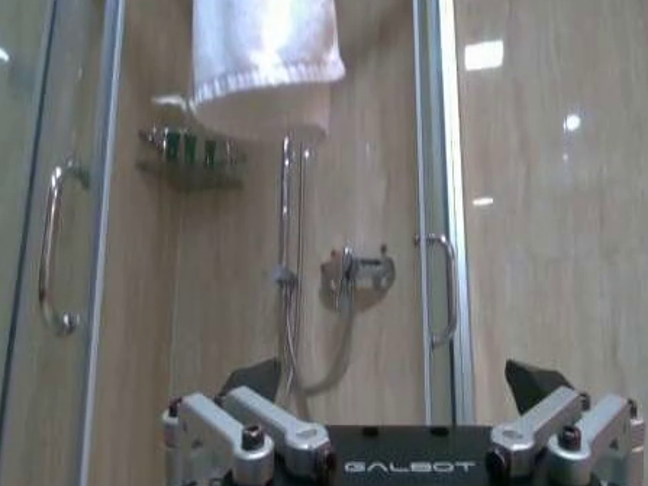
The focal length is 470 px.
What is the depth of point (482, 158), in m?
1.28
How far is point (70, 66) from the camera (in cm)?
59.9
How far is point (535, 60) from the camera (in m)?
1.29
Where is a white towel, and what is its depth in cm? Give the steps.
Location: (264, 28)
Edge pixels: (194, 0), (332, 0)
Apparent span = 332 - 194 = 138 px
Physical span ~ 15.4 cm
Depth = focal length * physical span / apparent span = 470 * 15.4 / 138 = 52.4 cm
